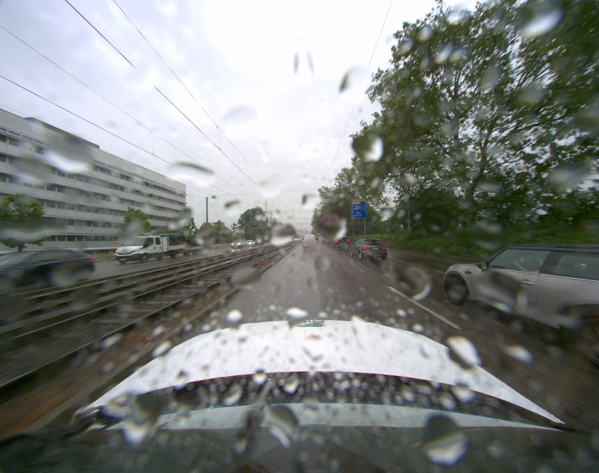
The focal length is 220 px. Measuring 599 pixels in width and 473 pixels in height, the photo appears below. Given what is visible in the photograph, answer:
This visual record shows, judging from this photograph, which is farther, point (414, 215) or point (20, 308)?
point (414, 215)

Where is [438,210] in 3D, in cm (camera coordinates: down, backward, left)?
(-242, -2193, -1318)

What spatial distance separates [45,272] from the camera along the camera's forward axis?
341 inches

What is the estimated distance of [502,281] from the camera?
12.5 feet

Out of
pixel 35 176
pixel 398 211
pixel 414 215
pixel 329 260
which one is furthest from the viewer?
pixel 35 176

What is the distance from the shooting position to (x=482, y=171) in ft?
44.7

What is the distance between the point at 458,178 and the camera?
58.6ft

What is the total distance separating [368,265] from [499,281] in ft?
32.2

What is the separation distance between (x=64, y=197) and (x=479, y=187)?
70915mm

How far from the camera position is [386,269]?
13.5 meters

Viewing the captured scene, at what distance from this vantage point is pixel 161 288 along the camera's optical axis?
7942 mm

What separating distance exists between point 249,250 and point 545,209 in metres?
28.1

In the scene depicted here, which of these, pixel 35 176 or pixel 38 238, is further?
pixel 35 176

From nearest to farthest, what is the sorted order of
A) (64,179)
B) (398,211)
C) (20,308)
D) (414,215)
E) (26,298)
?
(20,308)
(26,298)
(414,215)
(398,211)
(64,179)

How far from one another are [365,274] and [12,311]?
1045cm

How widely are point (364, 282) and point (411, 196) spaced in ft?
70.9

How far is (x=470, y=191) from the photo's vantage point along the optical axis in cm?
1447

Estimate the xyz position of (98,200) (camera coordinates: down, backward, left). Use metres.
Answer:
(-8.45, -55.69, 51.06)

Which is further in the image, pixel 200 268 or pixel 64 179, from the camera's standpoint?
pixel 64 179

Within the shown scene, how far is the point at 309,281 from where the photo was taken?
7.48m

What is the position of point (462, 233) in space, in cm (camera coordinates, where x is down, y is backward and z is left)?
(-12, -1529, -1083)

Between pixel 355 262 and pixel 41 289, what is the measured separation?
13796 millimetres

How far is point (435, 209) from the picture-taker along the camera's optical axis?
21.0 m
